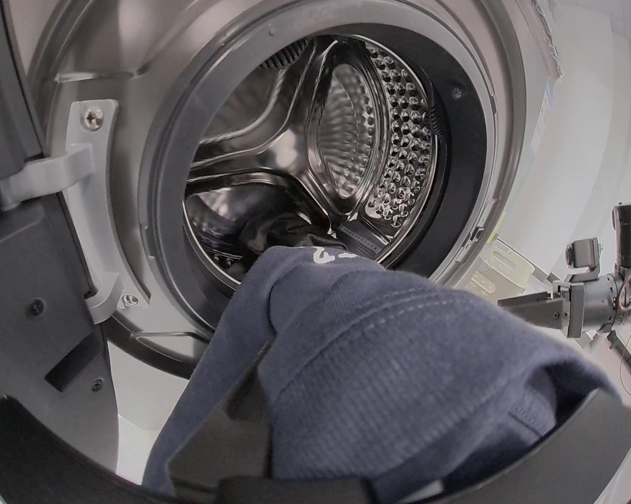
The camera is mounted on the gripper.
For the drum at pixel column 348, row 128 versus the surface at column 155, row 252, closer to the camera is the surface at column 155, row 252.
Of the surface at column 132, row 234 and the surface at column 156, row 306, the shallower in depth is the surface at column 132, row 234.
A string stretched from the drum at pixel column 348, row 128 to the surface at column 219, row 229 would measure 34.1 centimeters.
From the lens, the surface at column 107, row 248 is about 8.4 centimeters away.
